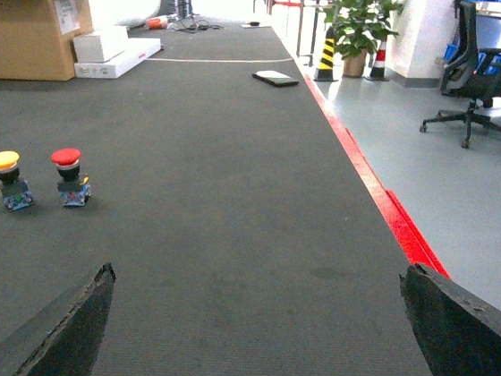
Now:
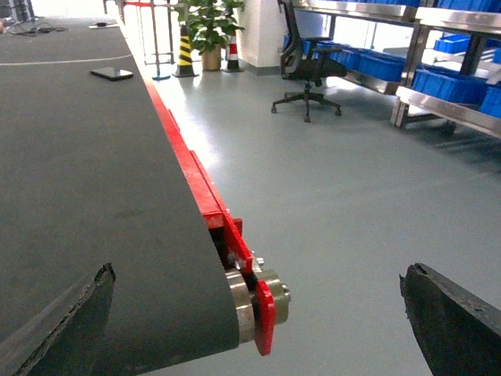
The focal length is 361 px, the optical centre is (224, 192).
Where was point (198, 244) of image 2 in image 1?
hidden
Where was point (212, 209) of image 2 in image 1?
hidden
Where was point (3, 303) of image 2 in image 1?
[193, 375]
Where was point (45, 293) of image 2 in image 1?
[241, 375]
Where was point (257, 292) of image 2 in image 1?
out of view
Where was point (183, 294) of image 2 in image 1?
out of view
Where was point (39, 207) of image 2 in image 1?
[221, 239]
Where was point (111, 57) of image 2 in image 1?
[270, 60]
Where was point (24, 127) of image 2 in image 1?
[194, 131]
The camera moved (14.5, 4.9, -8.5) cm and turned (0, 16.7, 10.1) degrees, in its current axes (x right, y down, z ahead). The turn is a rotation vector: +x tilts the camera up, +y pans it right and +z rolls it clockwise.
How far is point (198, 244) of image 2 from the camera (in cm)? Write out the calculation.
Same point in image 1: hidden, so can't triangulate
Estimated depth ≈ 45.1 cm
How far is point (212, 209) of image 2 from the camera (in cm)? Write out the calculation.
Same point in image 1: hidden, so can't triangulate
Estimated depth ≈ 52.6 cm
